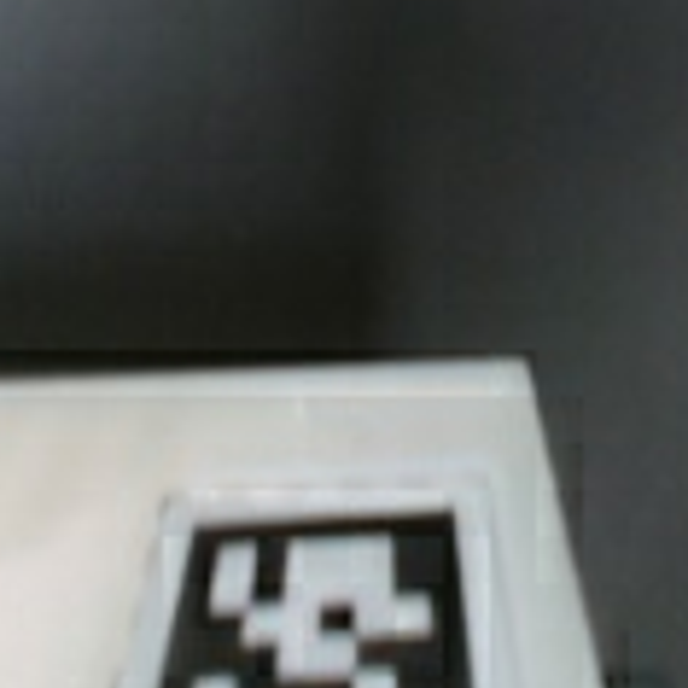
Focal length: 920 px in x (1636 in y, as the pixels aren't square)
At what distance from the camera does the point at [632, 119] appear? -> Around 118 millimetres.
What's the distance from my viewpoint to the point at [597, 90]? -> 117 millimetres from the camera.
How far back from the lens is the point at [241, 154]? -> Depth: 119 millimetres.
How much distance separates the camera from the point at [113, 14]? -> The camera is 115 millimetres from the point at [113, 14].
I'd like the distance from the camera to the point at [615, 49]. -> That's 116 millimetres.
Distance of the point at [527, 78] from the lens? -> Looks like 117 millimetres.
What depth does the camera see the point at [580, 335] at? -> It's 123 millimetres away.
